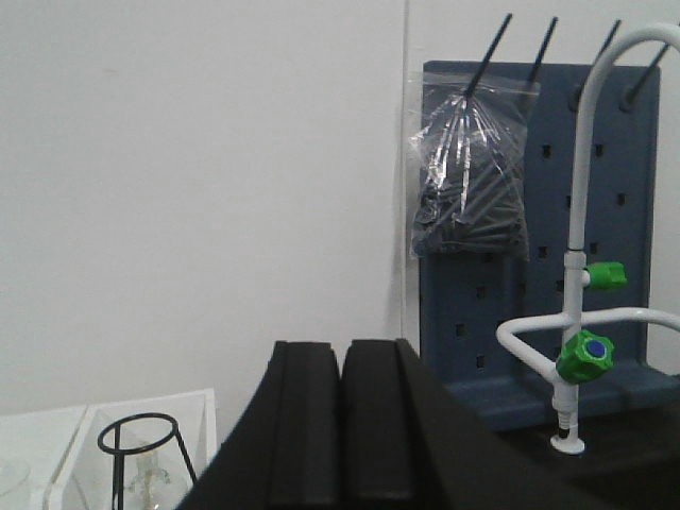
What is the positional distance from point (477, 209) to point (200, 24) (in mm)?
449

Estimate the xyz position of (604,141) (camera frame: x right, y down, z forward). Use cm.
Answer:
(41.3, -15.2, 82.9)

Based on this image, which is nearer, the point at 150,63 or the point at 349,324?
the point at 150,63

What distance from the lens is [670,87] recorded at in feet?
2.809

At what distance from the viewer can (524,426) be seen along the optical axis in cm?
76.5

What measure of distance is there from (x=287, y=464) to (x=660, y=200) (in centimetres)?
98.3

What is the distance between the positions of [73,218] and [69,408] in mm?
243

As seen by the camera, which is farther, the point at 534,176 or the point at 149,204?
the point at 534,176

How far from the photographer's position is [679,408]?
833mm

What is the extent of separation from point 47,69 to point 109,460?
1.610 ft

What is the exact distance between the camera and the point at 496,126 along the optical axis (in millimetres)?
757

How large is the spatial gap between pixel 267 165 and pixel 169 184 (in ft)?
0.444

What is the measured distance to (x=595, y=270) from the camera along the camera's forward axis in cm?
69.3

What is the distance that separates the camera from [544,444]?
2.441 feet

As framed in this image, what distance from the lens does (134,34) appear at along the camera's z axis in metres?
0.680

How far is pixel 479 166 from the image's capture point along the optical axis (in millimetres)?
739

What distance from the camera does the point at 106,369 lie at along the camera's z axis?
73.1cm

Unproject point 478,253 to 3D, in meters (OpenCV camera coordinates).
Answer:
(0.212, 0.023, 0.806)

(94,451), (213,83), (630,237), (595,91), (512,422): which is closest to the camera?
(94,451)

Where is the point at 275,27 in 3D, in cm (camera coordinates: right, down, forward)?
(-8.8, -28.9, 71.9)

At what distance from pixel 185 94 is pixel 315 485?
704mm

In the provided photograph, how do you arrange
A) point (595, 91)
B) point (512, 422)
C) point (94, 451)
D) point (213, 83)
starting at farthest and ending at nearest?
point (512, 422) > point (213, 83) > point (595, 91) > point (94, 451)

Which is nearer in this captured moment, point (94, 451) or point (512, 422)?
point (94, 451)
